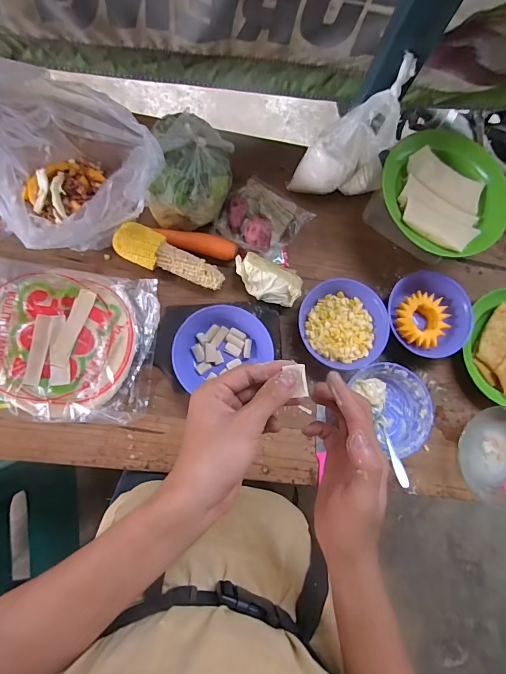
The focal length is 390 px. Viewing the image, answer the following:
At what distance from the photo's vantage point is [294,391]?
30.0 cm

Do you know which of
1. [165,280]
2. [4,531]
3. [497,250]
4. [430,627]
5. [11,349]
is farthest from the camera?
[430,627]

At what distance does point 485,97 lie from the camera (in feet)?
3.51

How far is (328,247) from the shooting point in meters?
0.72

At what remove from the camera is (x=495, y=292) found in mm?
709

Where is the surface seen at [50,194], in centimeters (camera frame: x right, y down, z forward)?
(-33.0, -23.2, 64.8)

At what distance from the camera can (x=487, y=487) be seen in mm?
645

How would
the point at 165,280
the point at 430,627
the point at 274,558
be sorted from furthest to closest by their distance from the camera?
the point at 430,627
the point at 165,280
the point at 274,558

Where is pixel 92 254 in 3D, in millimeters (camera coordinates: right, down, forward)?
(-265, -136, 651)

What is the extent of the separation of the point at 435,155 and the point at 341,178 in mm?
167

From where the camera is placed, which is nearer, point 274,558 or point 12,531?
point 274,558

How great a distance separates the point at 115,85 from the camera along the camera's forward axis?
191.3 centimetres

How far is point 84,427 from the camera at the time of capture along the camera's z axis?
0.59 m

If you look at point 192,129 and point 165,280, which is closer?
point 192,129

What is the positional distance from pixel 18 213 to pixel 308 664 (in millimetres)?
580

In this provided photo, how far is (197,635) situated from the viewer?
270 millimetres

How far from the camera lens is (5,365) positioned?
22.60 inches

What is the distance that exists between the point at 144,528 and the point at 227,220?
525 mm

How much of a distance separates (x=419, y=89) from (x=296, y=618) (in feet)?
3.90

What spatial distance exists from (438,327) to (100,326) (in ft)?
1.88

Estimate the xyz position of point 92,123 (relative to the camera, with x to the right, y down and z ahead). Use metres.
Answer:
(-0.235, -0.312, 0.584)

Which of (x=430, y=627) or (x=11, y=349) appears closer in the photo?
(x=11, y=349)

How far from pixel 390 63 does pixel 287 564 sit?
665 mm
